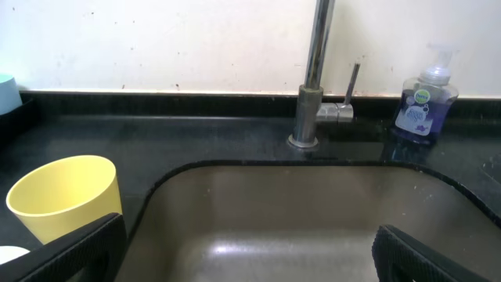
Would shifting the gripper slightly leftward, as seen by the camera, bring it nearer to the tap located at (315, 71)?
no

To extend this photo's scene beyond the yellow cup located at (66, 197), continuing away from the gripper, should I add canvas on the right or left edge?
left

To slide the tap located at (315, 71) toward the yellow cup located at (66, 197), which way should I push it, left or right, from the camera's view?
left

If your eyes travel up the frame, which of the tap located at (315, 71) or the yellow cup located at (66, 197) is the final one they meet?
the tap

